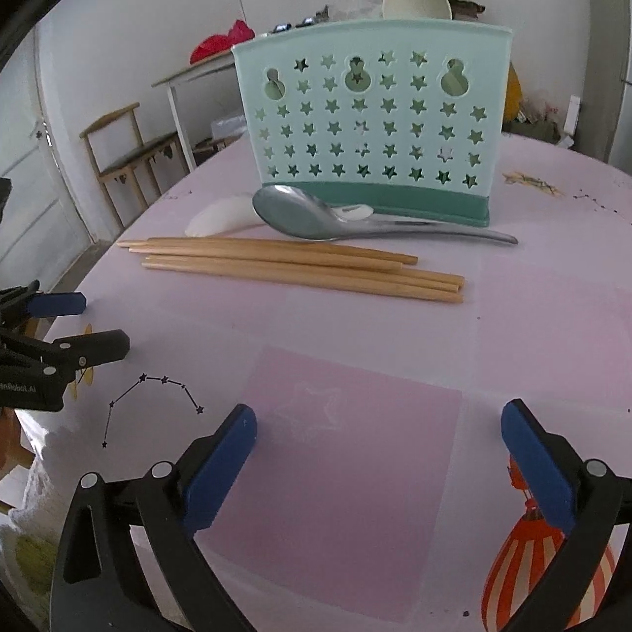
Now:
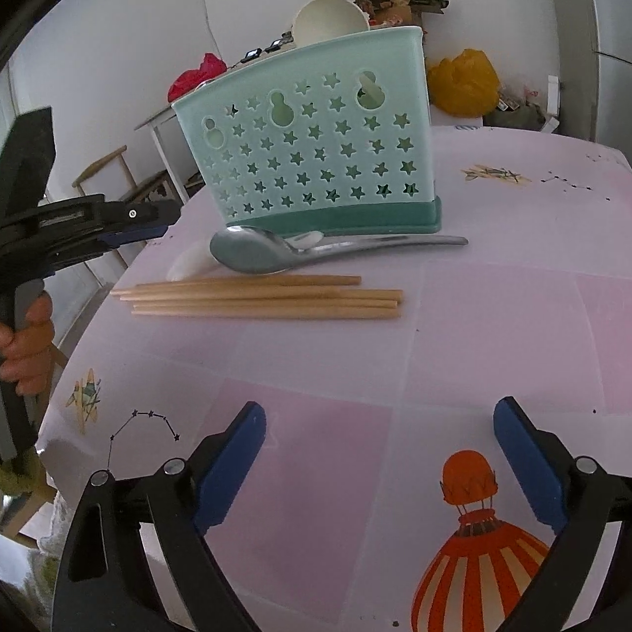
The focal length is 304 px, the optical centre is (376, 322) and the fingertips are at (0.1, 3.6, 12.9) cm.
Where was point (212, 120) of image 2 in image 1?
[275, 71]
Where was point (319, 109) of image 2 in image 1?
[399, 83]
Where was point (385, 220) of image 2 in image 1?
[438, 207]
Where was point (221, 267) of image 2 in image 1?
[255, 227]
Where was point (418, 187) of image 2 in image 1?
[478, 181]
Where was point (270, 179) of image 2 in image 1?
[326, 143]
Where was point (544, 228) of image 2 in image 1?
[581, 241]
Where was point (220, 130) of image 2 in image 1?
[283, 83]
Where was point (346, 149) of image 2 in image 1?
[416, 129]
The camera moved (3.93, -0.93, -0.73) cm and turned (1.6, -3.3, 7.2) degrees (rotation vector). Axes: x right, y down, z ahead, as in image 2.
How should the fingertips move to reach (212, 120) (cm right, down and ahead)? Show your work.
In image 1: (275, 71)
Lens distortion: too large to triangulate
Depth ≈ 15.7 cm
Right of the camera ≈ -11.7 cm
Down from the camera ≈ -14.4 cm
From the fingertips = (right, down, depth) − fingertips = (-11.7, -14.4, 15.7) − (0.1, 3.6, 12.9) = (-11.8, -18.0, 2.8) cm
Between the fingers? no
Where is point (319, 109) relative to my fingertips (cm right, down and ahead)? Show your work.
In image 1: (399, 83)
Lens distortion: too large to triangulate
Depth ≈ 15.4 cm
Right of the camera ≈ -3.5 cm
Down from the camera ≈ -13.3 cm
From the fingertips = (right, down, depth) − fingertips = (-3.5, -13.3, 15.4) − (0.1, 3.6, 12.9) = (-3.6, -16.9, 2.5) cm
Between the fingers? no
